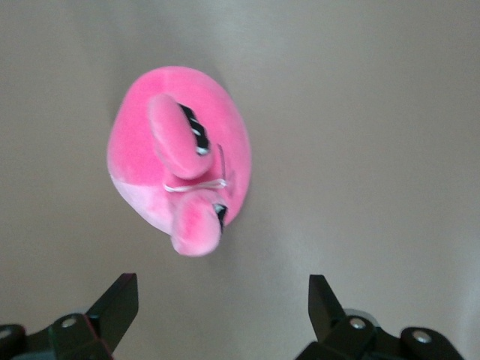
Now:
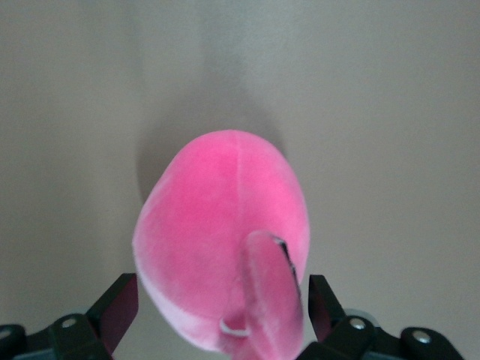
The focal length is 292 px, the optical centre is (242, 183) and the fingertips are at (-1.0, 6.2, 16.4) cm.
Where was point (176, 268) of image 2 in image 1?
[127, 157]
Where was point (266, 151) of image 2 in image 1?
[189, 70]
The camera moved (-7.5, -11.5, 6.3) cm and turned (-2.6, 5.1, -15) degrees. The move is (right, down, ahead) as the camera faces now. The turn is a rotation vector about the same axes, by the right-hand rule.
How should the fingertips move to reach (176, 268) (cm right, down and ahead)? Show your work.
Same point in image 1: (127, 157)
Lens distortion: small
Without the rotation = (127, 157) rotated by (2.6, -5.1, 15) degrees = (108, 109)
Shift in y = 109 - 268 = -159 px
Pixels from centre = 109 - 183 = -74 px
Depth = (focal length * move down - pixels from centre * move ahead) / shift = (292 * (-11.5) - (-74) * 6.3) / (-159) = (-3358 - (-466.2)) / (-159) = -2891.8 / (-159) = 18.2 cm
Right of the camera = (x - centre x) * depth / focal length = (176 - 242) * 18.2 / 292 = -4.1 cm
Down from the camera = (y - centre y) * depth / focal length = (268 - 183) * 18.2 / 292 = 5.3 cm
From the fingertips = (right, down, depth) - fingertips = (-4.1, 5.3, 18.2) - (-1.0, 6.2, 16.4) = (-3.1, -0.9, 1.8) cm
Between the fingers? no
